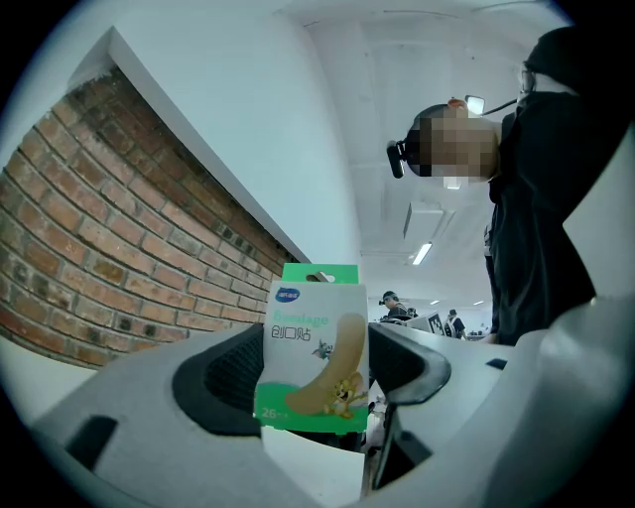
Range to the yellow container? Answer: No yellow container in view, so I can't say.
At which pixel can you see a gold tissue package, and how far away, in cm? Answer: I can't find the gold tissue package in this picture.
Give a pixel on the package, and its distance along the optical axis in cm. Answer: (314, 347), 10.2 centimeters
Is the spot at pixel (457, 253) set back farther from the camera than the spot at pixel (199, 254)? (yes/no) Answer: yes
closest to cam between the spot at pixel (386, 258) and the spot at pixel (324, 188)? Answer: The nearer one is the spot at pixel (324, 188).
